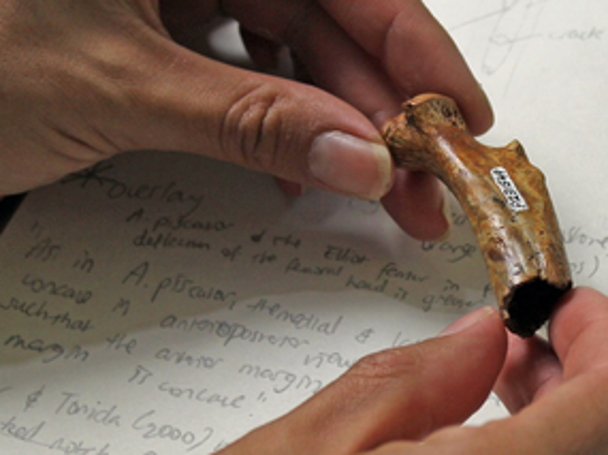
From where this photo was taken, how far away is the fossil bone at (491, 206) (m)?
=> 0.247m
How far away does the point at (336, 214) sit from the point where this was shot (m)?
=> 0.292m
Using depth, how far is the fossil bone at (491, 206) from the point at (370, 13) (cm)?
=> 6.6cm
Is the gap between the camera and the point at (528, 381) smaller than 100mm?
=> no
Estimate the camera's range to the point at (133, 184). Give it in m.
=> 0.303m
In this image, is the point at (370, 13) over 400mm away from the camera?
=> no
